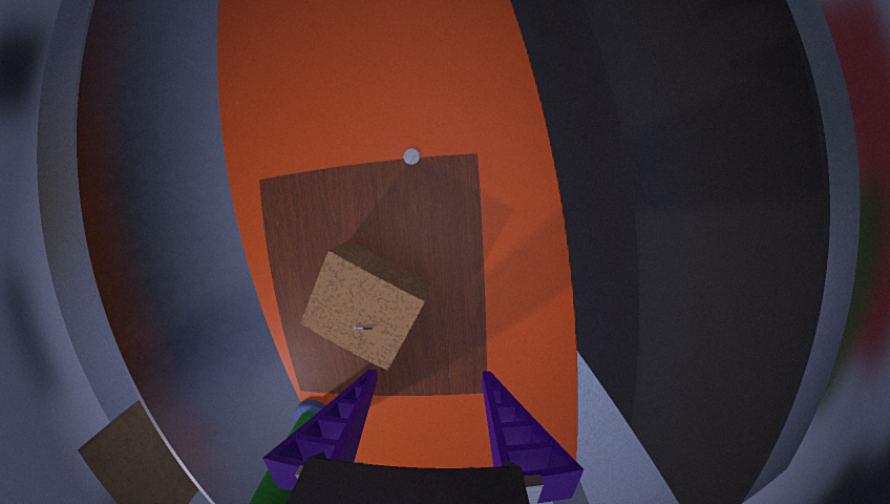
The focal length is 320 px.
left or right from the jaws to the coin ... left
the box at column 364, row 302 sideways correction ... 0.097 m left
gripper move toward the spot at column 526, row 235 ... 0.129 m right, 0.031 m up and 0.311 m forward
